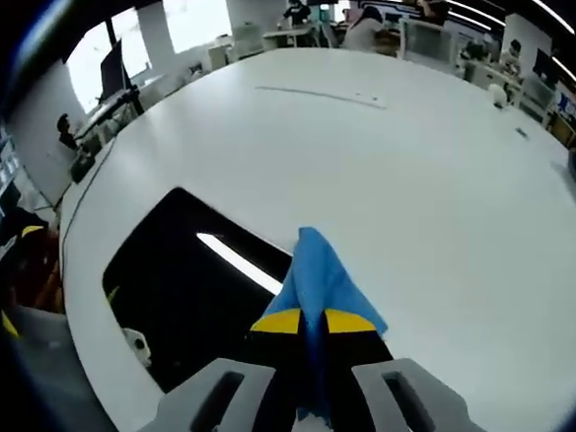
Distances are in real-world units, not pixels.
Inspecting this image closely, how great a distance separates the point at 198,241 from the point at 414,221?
192 millimetres

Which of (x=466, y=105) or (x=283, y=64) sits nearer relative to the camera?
(x=466, y=105)

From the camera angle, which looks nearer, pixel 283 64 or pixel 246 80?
pixel 246 80

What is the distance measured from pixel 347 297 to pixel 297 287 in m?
0.031

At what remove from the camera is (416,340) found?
103mm

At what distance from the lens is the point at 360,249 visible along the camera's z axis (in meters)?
0.153

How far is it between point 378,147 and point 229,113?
0.875 ft

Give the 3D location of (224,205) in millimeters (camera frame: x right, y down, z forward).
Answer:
(-63, -10, 201)

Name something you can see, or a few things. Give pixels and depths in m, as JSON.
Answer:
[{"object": "blue cleaning cloth", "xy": [320, 286], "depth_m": 0.114}]

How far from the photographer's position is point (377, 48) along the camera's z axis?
1.465 metres

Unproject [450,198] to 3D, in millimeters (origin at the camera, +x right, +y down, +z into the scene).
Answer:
(164, -18, 165)

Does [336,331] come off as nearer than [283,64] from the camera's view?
Yes

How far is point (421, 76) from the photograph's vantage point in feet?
1.380

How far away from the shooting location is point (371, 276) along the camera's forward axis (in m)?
0.138

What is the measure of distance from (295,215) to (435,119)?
0.299 m

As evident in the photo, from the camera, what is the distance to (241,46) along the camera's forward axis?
8.050 feet

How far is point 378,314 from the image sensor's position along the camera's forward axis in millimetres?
110

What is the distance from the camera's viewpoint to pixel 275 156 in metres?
0.235
